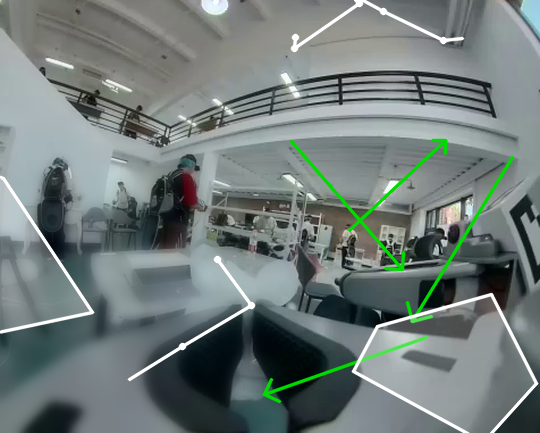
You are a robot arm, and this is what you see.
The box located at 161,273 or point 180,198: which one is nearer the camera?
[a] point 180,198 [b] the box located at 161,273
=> b
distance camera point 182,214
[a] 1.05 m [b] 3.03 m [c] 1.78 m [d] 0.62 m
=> c
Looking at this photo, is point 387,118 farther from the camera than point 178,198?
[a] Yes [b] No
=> a
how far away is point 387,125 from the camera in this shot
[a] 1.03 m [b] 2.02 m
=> b
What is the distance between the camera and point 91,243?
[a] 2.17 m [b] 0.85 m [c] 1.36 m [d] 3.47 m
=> a
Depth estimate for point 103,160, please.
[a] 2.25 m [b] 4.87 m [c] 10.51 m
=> a
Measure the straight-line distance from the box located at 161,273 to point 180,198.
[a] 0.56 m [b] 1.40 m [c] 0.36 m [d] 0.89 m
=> b
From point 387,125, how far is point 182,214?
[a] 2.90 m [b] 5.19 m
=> a
